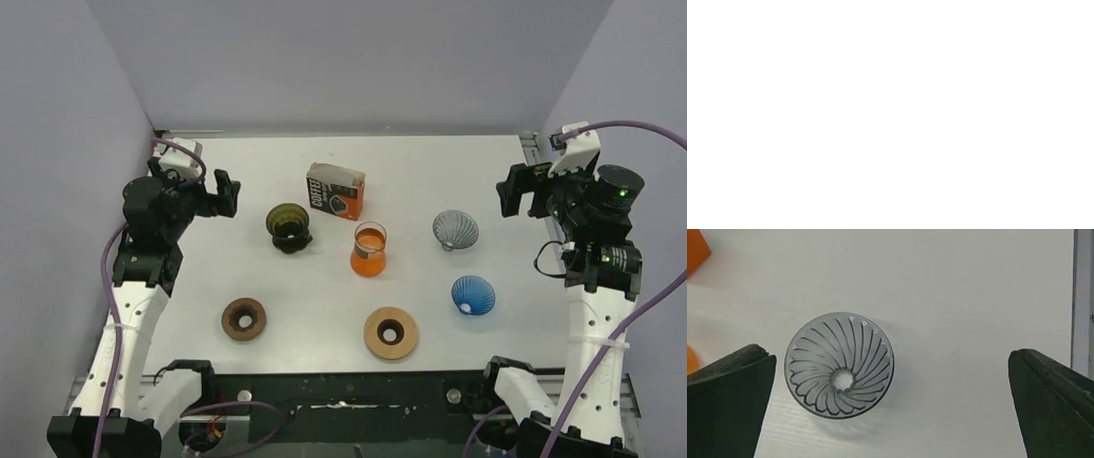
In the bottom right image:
How far apart are the fingertips and the grey dripper at x=839, y=365?
[1] 0.71 m [2] 0.34 m
2

